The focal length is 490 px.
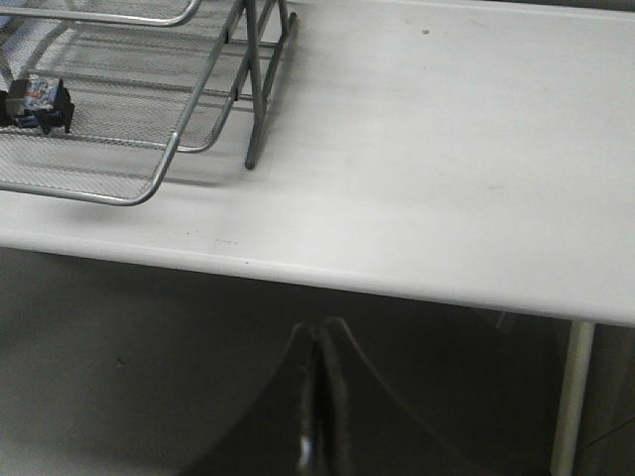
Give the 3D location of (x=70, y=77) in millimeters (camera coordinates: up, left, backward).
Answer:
(173, 284, -575)

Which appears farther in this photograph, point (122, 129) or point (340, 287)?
point (122, 129)

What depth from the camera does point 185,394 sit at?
1028 millimetres

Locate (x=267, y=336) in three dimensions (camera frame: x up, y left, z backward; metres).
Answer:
(-0.242, 0.104, -1.076)

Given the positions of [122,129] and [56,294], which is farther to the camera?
[56,294]

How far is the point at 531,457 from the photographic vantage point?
3.064 feet

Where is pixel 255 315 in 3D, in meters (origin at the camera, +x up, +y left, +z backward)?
(-0.199, 0.132, -1.089)

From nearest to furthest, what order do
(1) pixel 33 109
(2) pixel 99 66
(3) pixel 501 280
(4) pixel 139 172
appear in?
(1) pixel 33 109 → (3) pixel 501 280 → (4) pixel 139 172 → (2) pixel 99 66

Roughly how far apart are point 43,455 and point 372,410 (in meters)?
1.12

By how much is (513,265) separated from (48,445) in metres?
0.97

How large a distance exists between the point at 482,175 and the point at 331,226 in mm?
167

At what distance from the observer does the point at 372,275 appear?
1.398 ft

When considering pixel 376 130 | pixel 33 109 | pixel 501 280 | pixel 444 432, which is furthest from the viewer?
pixel 444 432

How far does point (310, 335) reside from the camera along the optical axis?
0.10 m

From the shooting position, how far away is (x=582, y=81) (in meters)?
0.58

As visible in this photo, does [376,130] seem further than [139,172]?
Yes

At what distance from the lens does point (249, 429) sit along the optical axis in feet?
0.23

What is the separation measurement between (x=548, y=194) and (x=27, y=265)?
3.742 feet

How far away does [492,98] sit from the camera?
56.7 cm

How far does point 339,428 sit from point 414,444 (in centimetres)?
1.1

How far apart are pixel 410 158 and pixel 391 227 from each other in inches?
3.73

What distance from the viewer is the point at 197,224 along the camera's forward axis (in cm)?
45.9

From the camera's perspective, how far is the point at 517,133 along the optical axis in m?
0.53
